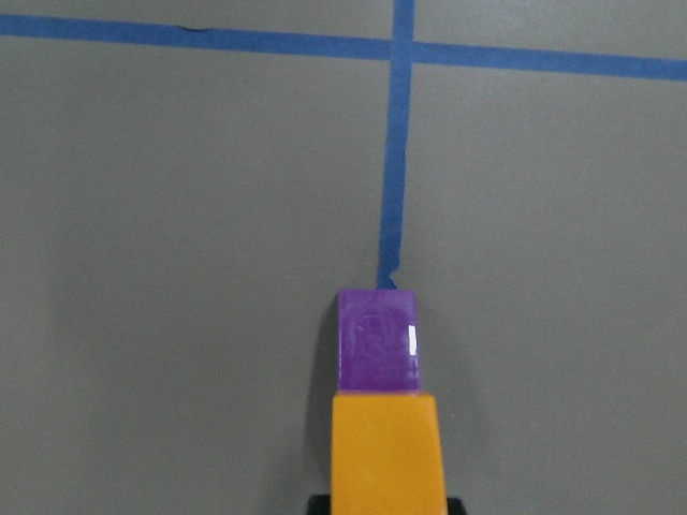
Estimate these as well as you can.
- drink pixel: drink not found
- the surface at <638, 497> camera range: 0.217 meters
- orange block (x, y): <386, 450>
